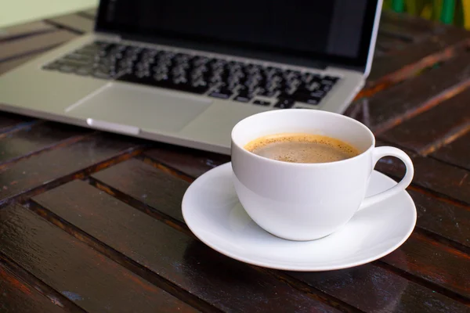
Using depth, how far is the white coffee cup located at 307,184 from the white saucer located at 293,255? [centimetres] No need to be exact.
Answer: 5
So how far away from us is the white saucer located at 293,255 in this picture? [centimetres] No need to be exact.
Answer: 52
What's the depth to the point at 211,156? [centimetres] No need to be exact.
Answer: 67
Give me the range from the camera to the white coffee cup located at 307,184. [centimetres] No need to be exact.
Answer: 51
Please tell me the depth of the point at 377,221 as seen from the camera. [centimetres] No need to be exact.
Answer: 55
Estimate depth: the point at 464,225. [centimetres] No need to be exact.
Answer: 58
